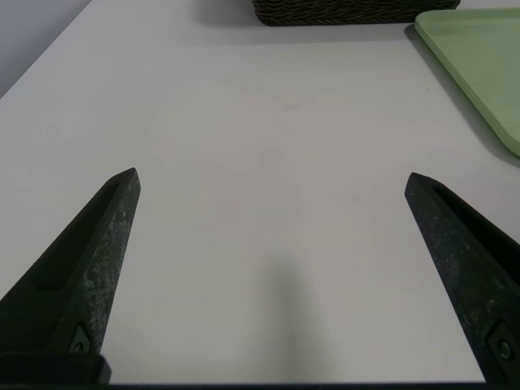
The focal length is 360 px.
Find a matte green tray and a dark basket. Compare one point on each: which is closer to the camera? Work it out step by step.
Matte green tray: pixel (519, 54), depth ≈ 35.0 cm
Dark basket: pixel (286, 5), depth ≈ 40.5 cm
Comparison: 35.0 < 40.5
Closer to the camera: matte green tray
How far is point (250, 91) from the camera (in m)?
0.328
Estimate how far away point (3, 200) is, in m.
0.243
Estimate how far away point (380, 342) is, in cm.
16.5
